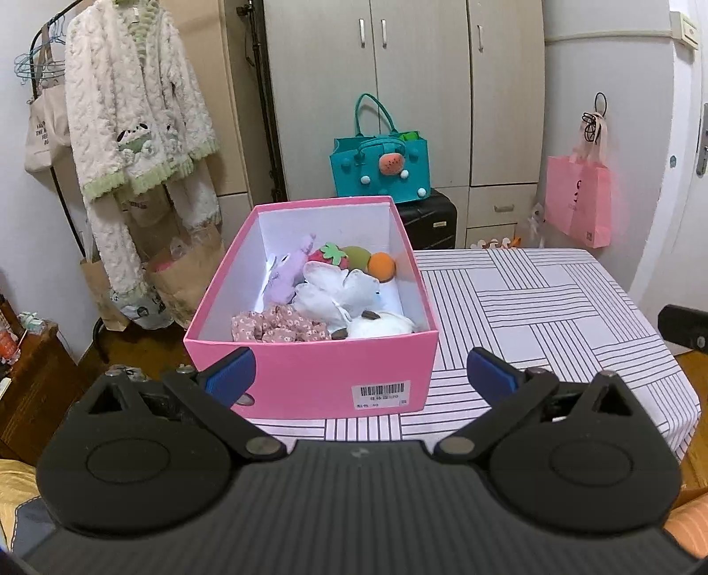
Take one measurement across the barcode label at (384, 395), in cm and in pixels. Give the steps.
Physical size ≈ 4.9 cm
Edges: (352, 398), (409, 393)
Apparent size = √((409 − 352)² + (398 − 393)²) = 57 px
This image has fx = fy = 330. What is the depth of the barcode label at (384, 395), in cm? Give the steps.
Depth = focal length × physical size ÷ apparent size = 330 × 4.9 ÷ 57 = 28.4 cm
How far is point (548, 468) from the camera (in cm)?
4.4
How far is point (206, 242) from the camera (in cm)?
110.1
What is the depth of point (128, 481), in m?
0.04
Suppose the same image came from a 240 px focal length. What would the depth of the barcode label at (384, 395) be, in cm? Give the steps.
Depth = focal length × physical size ÷ apparent size = 240 × 4.9 ÷ 57 = 20.6 cm
